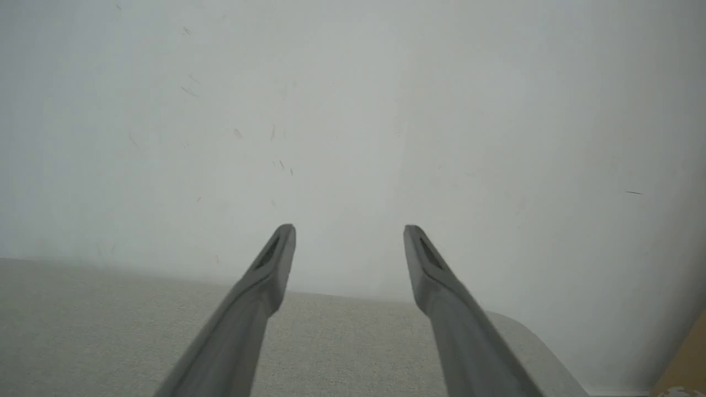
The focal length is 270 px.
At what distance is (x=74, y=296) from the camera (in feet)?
1.280

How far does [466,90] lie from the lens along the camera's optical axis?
0.450 metres

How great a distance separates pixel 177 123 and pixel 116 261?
1.098 ft

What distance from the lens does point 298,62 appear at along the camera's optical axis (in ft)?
1.468

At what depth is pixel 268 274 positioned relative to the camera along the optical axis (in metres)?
0.082

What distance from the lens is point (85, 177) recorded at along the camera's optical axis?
517 mm

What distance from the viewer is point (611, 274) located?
0.538 metres

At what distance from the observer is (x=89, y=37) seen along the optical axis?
445 mm

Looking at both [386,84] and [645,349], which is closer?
[386,84]

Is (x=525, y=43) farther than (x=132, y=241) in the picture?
No

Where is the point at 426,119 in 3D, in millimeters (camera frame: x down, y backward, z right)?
(-170, -467, 123)

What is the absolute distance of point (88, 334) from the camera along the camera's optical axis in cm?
31.7

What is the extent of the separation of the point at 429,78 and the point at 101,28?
565mm

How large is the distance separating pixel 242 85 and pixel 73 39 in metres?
0.315

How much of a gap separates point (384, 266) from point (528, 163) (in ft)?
1.061

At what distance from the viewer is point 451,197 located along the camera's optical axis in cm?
50.6

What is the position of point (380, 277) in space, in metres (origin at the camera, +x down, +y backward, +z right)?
(0.121, -0.560, 0.054)

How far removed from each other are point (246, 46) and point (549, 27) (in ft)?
1.587

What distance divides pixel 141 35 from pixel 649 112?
875mm

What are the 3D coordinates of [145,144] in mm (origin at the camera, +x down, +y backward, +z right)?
(-138, -495, -387)
